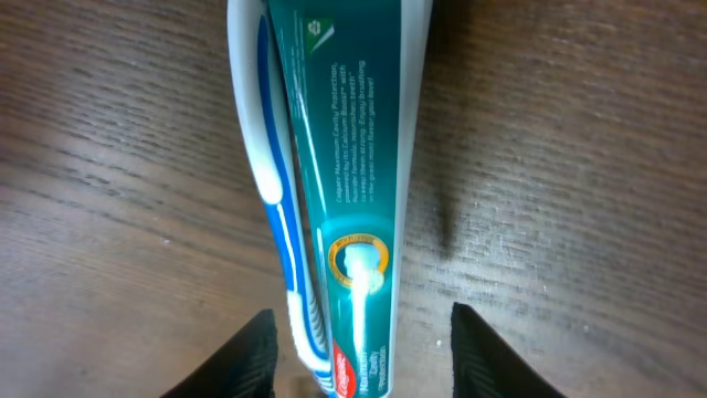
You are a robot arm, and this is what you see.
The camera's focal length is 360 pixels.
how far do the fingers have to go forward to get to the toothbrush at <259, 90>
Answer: approx. 0.8 centimeters
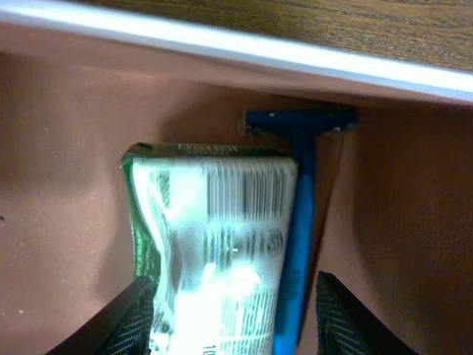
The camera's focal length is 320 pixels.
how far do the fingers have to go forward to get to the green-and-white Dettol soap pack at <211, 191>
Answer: approx. 1.6 centimeters
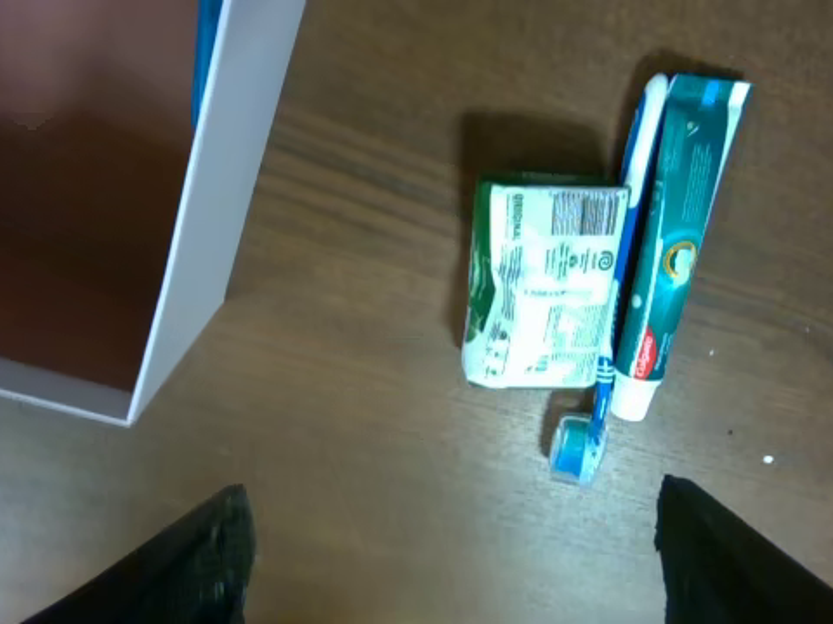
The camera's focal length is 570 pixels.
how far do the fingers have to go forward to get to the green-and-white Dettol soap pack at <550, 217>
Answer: approx. 12.9 centimeters
